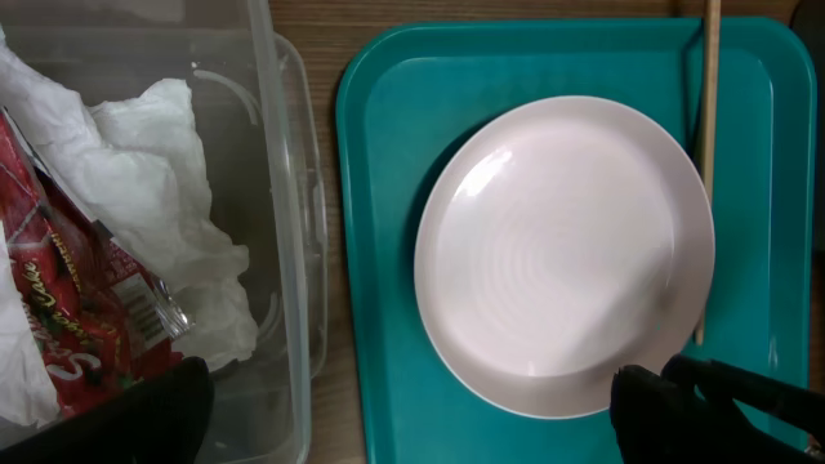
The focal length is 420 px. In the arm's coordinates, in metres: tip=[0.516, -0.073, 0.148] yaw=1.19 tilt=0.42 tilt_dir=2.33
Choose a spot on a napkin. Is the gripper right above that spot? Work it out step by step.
Napkin: pixel (154, 168)
Spot straight below the gripper: (365, 275)
Gap right in the image ≈ -0.096 m
Gap up in the image ≈ 0.054 m
Image right, in the arm's axes = (cos(yaw), sin(yaw)) = (cos(1.19), sin(1.19)) = (0.372, 0.928)
Image up, in the arm's axes = (-sin(yaw), cos(yaw)) = (-0.928, 0.372)
Move = gap right × image right + gap up × image up = -0.096 × (0.372, 0.928) + 0.054 × (-0.928, 0.372) = (-0.086, -0.069) m
Goal = tip + move = (0.516, -0.073) + (-0.086, -0.069) = (0.430, -0.142) m
Distance to move = √((-0.086)² + (-0.069)²) = 0.110 m
Lined up (within 0.02 m)? 0.110 ≥ 0.02, so no
